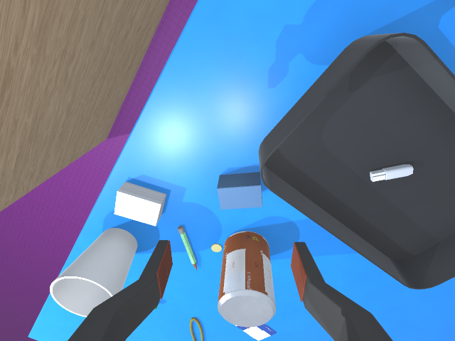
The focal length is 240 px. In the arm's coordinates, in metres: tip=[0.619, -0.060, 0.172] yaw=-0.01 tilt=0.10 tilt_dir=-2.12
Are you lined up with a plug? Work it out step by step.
Plug: at (392, 172)
Spot straight below the gripper: (239, 141)
Error right in the picture: about 0.193 m
Error up in the picture: about -0.031 m
Picture right, in the arm's axes = (cos(yaw), sin(yaw)) = (cos(-0.01), sin(-0.01)) = (1.000, -0.010)
Picture up, in the arm's axes = (-sin(yaw), cos(yaw)) = (0.010, 1.000)
Move = error right * picture right + error up * picture up = 0.193 * (1.000, -0.010) + (-0.031) * (0.010, 1.000) = (0.193, -0.033) m
New position = tip + move = (0.619, -0.060) + (0.193, -0.033) = (0.812, -0.093) m
Distance to move = sqrt(0.193^2 + (-0.033)^2) = 0.196 m
Lined up (within 0.02 m)? 0.196 >= 0.02, so no
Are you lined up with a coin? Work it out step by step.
Coin: at (216, 247)
Spot straight below the gripper: (239, 141)
Error right in the picture: about -0.033 m
Error up in the picture: about -0.189 m
Picture right, in the arm's axes = (cos(yaw), sin(yaw)) = (cos(-0.01), sin(-0.01)) = (1.000, -0.010)
Picture up, in the arm's axes = (-sin(yaw), cos(yaw)) = (0.010, 1.000)
Move = error right * picture right + error up * picture up = -0.033 * (1.000, -0.010) + (-0.189) * (0.010, 1.000) = (-0.035, -0.189) m
New position = tip + move = (0.619, -0.060) + (-0.035, -0.189) = (0.584, -0.249) m
Distance to move = sqrt((-0.035)^2 + (-0.189)^2) = 0.192 m
Lined up (within 0.02 m)? 0.192 >= 0.02, so no
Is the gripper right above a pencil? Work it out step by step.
Pencil: at (187, 246)
Spot straight below the gripper: (239, 141)
Error right in the picture: about -0.081 m
Error up in the picture: about -0.183 m
Picture right, in the arm's axes = (cos(yaw), sin(yaw)) = (cos(-0.01), sin(-0.01)) = (1.000, -0.010)
Picture up, in the arm's axes = (-sin(yaw), cos(yaw)) = (0.010, 1.000)
Move = error right * picture right + error up * picture up = -0.081 * (1.000, -0.010) + (-0.183) * (0.010, 1.000) = (-0.083, -0.182) m
New position = tip + move = (0.619, -0.060) + (-0.083, -0.182) = (0.536, -0.242) m
Distance to move = sqrt((-0.083)^2 + (-0.182)^2) = 0.200 m
Lined up (within 0.02 m)? 0.200 >= 0.02, so no
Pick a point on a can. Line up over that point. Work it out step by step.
Can: at (246, 280)
Spot straight below the gripper: (239, 141)
Error right in the picture: about 0.015 m
Error up in the picture: about -0.148 m
Picture right, in the arm's axes = (cos(yaw), sin(yaw)) = (cos(-0.01), sin(-0.01)) = (1.000, -0.010)
Picture up, in the arm's axes = (-sin(yaw), cos(yaw)) = (0.010, 1.000)
Move = error right * picture right + error up * picture up = 0.015 * (1.000, -0.010) + (-0.148) * (0.010, 1.000) = (0.014, -0.148) m
New position = tip + move = (0.619, -0.060) + (0.014, -0.148) = (0.633, -0.208) m
Distance to move = sqrt(0.014^2 + (-0.148)^2) = 0.149 m
Lined up before the move (within 0.02 m)? 0.149 >= 0.02, so no
